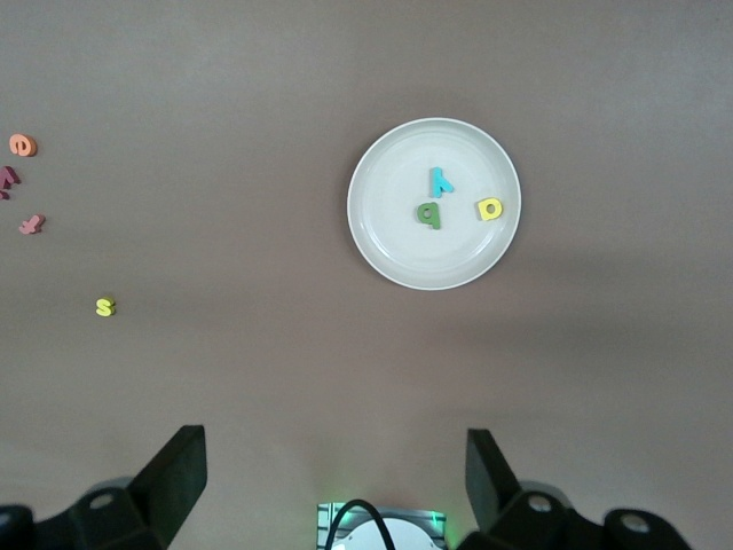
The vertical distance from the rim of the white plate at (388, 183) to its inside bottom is 1.9 centimeters.
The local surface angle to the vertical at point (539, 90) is 90 deg.
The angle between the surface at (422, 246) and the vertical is 89 deg.
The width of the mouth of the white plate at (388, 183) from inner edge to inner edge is 18.9 centimeters.
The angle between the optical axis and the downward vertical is 18 deg.
